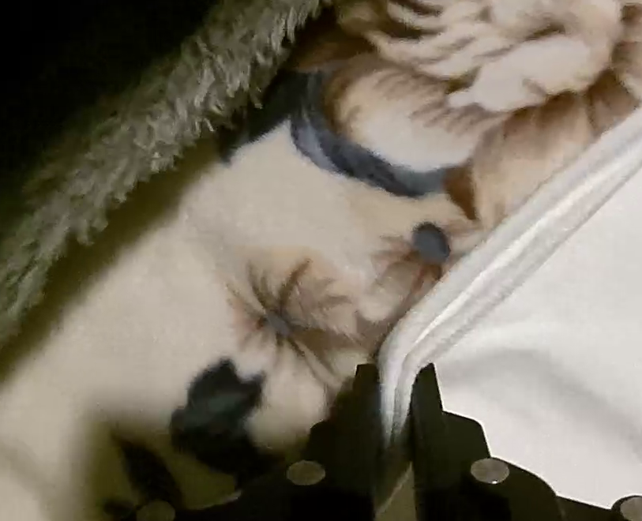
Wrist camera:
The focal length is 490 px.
[request] I want to know how far the blanket @ (244, 282) is from the camera.
[reply] 13.1 cm
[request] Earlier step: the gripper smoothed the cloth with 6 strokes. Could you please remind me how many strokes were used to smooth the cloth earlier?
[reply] 6 strokes
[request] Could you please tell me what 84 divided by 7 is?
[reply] 84 divided by 7 is 12.
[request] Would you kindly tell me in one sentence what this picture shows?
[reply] It shows a close-up of soft fabrics, some plain and some floral, with a black gripper reaching in from the bottom edge.
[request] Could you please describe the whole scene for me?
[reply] A black gripper with round metal fasteners is at the bottom of the view, with the edge of a white fabric between its jaws. Beside it lies a soft cream fabric printed with brown and dark blue-grey flowers and leaves. A fluffy grey-green material runs along the upper left, next to a very dark area.
